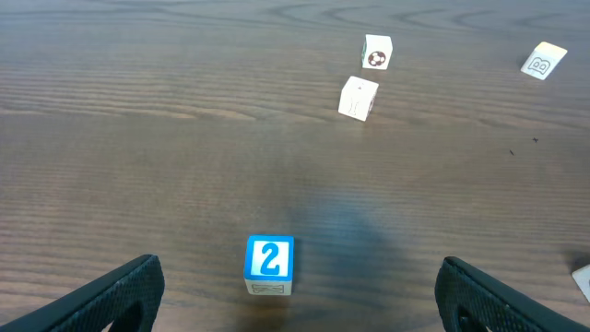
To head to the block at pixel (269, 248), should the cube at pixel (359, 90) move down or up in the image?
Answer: down
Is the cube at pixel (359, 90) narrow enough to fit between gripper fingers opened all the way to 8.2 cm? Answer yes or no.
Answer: Yes.
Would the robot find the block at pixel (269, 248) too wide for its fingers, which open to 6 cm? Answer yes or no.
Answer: No.
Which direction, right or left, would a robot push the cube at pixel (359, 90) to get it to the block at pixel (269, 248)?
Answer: left
